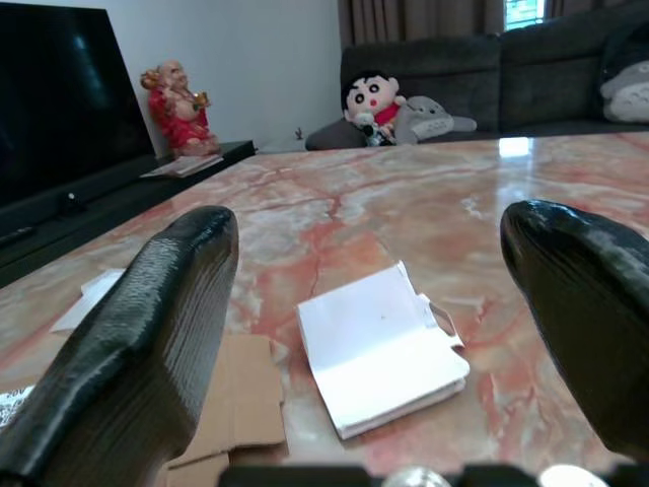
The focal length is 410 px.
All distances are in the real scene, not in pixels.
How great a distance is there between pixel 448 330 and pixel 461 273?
0.090m

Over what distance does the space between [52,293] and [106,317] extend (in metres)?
0.507

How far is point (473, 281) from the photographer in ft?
1.171

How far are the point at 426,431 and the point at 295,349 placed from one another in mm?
117

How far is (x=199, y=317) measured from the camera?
0.237ft

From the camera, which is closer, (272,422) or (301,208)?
(272,422)

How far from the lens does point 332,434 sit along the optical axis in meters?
0.240

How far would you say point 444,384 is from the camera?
0.244 m

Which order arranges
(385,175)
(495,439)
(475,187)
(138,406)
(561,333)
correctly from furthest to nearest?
(385,175) → (475,187) → (495,439) → (561,333) → (138,406)

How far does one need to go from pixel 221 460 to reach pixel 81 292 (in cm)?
33.1

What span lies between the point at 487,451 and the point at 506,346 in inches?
3.38

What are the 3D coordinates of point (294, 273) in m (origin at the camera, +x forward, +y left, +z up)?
(0.422, 0.027, -0.039)

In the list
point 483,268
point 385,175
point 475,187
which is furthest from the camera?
point 385,175

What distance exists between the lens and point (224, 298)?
9.0 cm

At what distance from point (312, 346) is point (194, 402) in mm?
218

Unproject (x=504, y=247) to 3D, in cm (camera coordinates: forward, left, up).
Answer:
(10.4, -4.7, -0.3)

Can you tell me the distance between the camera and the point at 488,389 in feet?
0.822

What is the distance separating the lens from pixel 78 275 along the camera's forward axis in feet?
1.690

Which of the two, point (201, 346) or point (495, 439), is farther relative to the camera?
point (495, 439)

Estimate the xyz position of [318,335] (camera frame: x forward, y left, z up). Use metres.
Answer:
(0.287, 0.001, -0.070)

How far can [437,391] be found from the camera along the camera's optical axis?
244mm

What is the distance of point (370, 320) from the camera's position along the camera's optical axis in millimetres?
290

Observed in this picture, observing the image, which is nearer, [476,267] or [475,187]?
[476,267]
